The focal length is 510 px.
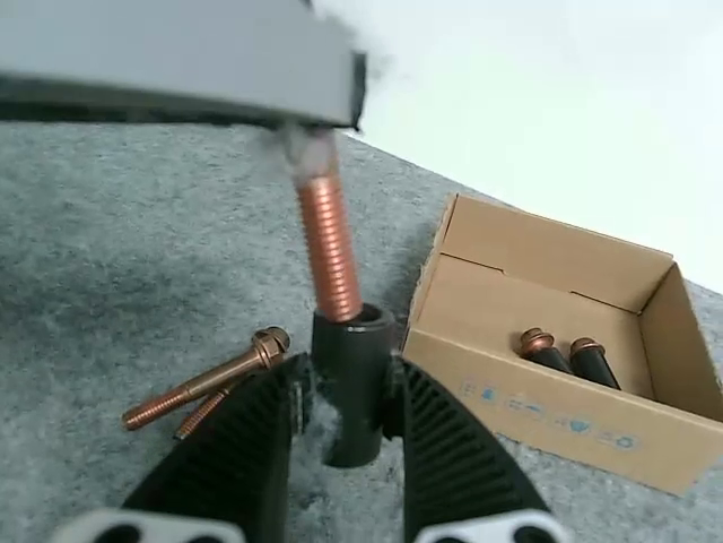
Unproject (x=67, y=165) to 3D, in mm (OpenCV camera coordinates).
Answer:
(-232, -80, 387)

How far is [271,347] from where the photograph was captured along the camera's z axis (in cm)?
25.5

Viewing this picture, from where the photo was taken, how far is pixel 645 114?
1.257 feet

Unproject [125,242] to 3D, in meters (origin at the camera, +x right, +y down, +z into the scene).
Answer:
(-0.159, -0.019, 0.327)

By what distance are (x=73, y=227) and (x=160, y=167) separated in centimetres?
9.8

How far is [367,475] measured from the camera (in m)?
0.226

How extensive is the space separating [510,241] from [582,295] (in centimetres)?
6.7

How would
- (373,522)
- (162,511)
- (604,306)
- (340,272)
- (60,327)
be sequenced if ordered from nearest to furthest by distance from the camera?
(162,511) < (340,272) < (373,522) < (60,327) < (604,306)

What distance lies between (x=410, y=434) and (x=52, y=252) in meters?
0.291

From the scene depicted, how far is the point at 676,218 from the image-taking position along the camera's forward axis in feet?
1.327

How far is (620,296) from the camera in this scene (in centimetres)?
35.6

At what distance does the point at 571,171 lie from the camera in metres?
0.429

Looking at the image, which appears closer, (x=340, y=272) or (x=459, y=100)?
(x=340, y=272)

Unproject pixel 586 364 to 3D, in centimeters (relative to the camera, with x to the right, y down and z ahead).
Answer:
(12.0, 5.2, 28.8)

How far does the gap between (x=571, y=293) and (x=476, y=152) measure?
165 millimetres

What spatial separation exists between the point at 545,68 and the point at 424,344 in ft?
0.915

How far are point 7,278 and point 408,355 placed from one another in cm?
22.7

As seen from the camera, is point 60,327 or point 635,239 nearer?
point 60,327

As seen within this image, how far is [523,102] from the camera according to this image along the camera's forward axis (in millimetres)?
424

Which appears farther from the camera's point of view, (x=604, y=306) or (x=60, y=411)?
(x=604, y=306)

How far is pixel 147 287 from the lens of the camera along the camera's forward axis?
0.975 feet

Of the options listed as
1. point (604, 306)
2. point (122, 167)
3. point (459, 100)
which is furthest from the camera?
point (459, 100)

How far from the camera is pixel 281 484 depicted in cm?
9.3
